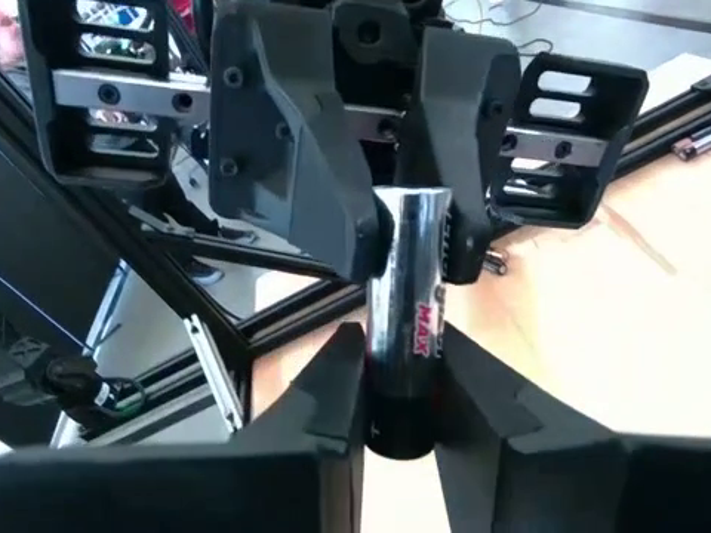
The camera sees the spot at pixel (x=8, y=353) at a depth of 63.5 cm.
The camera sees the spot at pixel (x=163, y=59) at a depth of 14.2 cm.
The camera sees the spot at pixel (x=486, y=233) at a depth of 8.7 cm.
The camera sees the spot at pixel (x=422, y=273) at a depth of 8.3 cm.
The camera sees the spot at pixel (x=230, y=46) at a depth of 11.9 cm.
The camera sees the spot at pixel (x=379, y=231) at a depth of 8.6 cm.
